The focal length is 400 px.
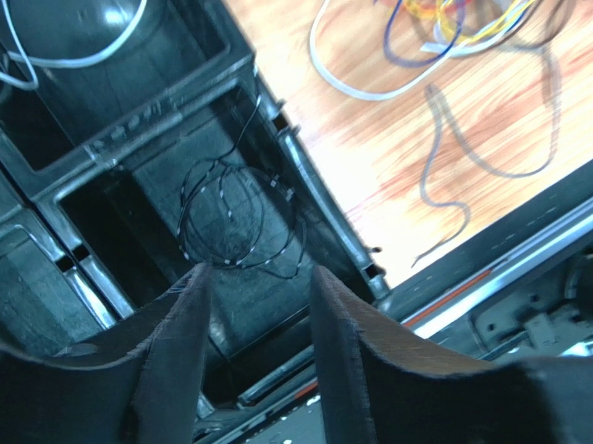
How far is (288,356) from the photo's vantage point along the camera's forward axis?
0.889ft

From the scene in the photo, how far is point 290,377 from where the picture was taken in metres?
0.245

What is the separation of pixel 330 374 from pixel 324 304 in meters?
0.018

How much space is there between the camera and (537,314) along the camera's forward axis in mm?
324

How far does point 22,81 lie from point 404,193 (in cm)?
25.7

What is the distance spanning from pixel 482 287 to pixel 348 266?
0.509 feet

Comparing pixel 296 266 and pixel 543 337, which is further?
pixel 543 337

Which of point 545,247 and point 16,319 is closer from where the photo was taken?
point 16,319

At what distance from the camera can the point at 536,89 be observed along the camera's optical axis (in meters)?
0.304

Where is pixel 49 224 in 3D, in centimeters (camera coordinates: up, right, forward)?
(-0.1, -11.4, 17.5)

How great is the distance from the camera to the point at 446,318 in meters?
0.317

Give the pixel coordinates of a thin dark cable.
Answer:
[225,208]

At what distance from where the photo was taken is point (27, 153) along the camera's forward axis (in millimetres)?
174

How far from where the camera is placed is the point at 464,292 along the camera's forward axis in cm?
32.2

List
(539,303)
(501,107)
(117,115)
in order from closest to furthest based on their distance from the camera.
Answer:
(117,115) → (501,107) → (539,303)

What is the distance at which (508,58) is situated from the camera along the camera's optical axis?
29.6cm

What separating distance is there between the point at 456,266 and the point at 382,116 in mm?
130

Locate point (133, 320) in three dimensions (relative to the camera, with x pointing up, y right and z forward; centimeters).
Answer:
(-2.3, -3.7, 8.9)
